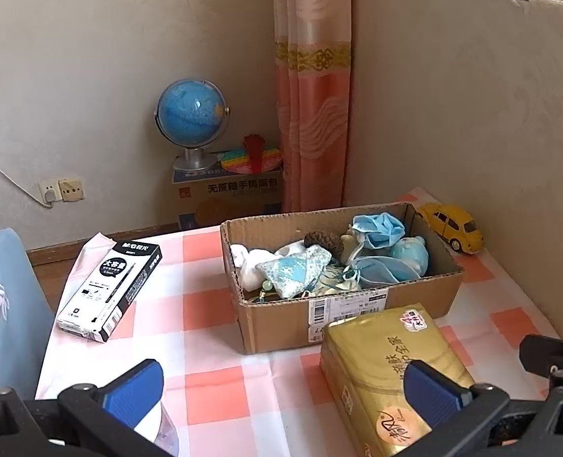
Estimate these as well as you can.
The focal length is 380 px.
> What's the range from the camera to the cardboard box at 354,311, in inches?
12.9 inches.
> Tell me how far into the scene the blue face mask at 377,231 sits, measured from the camera. Give it in inches.
14.4 inches.
> please estimate depth for the patterned pouch at 296,271
Give it in inches.
14.2 inches.
> Which one's nearer, the gold tissue pack at 389,374 or pixel 475,324?
The gold tissue pack at 389,374.
> What distance separates the black-and-white pen box at 111,286 from the camera, in inches?
15.6 inches.
